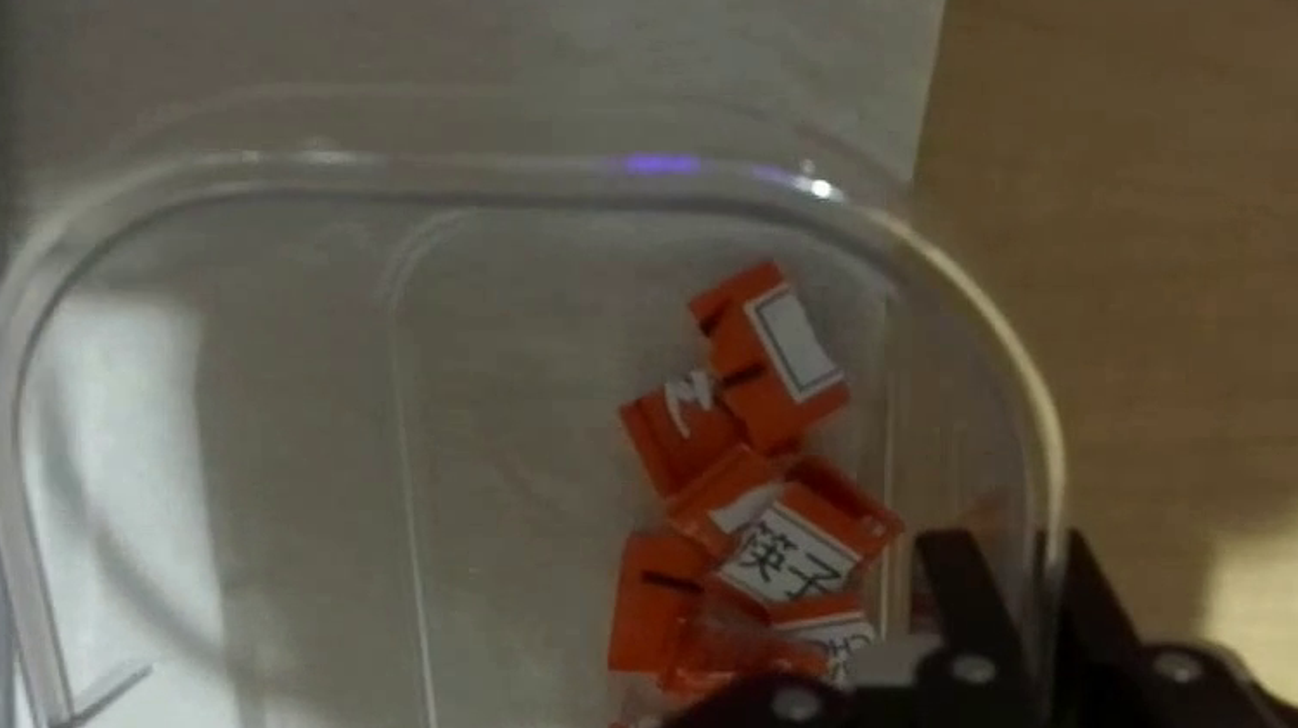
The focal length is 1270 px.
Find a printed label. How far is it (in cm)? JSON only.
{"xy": [809, 372], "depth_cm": 22.3}
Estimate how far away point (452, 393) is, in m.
0.238
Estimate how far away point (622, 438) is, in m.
0.237
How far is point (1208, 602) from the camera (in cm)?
24.4
